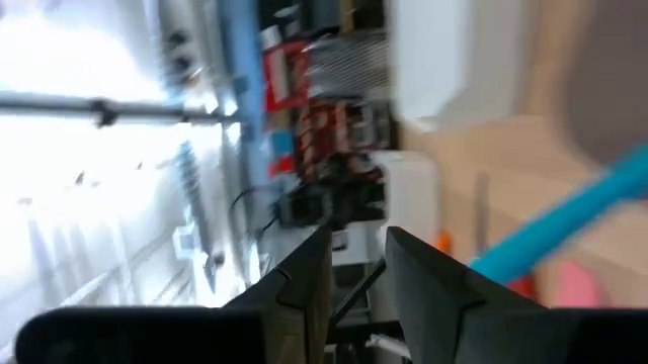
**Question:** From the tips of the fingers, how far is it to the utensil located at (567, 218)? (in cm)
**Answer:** 8.3 centimeters

